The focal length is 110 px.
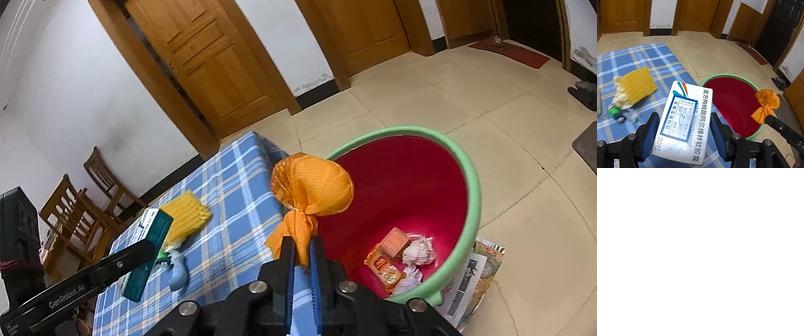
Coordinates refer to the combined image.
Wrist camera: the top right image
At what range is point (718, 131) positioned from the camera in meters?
0.090

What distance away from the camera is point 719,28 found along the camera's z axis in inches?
78.30

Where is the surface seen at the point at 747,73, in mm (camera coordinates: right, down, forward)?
(687, -159, 1551)

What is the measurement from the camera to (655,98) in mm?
228

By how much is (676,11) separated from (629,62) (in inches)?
60.48

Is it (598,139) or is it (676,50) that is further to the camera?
(676,50)

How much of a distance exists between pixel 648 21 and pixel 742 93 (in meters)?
1.602

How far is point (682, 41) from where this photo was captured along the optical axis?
1648 mm

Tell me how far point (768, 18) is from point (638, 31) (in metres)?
2.778

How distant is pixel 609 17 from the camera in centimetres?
114.8

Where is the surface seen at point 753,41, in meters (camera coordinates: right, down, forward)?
(1.336, -1.022, 2.413)

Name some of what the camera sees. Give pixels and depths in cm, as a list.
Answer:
- white medicine box (685, 122): 10.5 cm
- green-capped crushed bottle (617, 112): 15.9 cm

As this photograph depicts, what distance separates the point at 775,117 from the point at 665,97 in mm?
228

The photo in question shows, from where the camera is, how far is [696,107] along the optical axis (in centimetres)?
11.8

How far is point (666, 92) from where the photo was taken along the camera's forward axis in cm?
24.7

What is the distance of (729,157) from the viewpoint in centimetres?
6.5

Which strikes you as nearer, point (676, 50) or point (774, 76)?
point (676, 50)

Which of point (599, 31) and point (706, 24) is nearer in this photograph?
point (599, 31)
